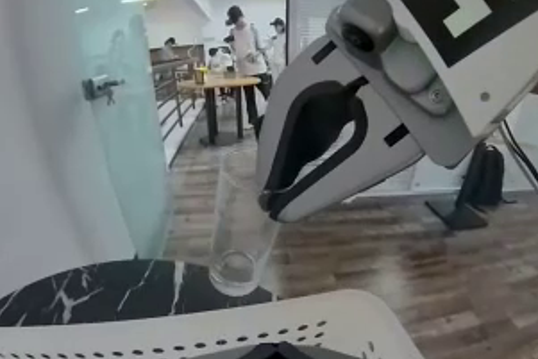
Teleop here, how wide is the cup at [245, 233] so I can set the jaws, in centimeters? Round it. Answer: The cup at [245, 233]: about 5 cm.
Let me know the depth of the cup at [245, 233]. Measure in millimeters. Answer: That's 193 mm.
